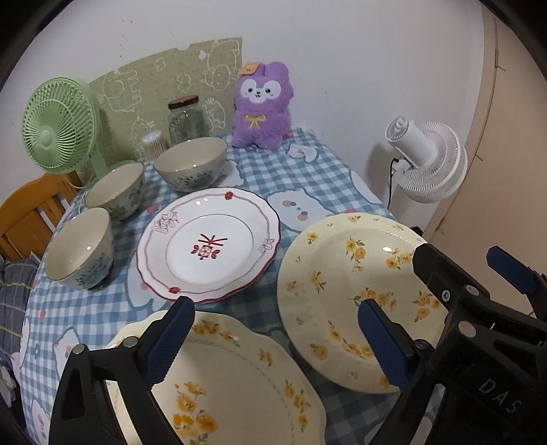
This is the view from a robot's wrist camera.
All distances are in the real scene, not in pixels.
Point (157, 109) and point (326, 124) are 0.484m apart.
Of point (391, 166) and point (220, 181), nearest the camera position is point (220, 181).
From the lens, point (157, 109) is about 0.397m away.
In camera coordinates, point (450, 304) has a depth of 0.062m.
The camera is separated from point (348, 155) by 0.660m.
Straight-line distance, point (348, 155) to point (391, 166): 0.172m.
